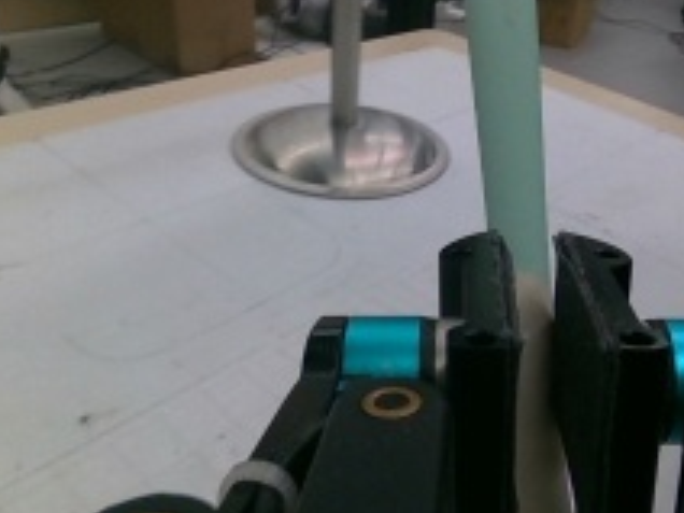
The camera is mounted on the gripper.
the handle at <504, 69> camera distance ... 5 in
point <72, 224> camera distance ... 16 in
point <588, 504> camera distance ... 3 in
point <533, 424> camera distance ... 4 in
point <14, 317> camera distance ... 13 in
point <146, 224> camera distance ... 16 in
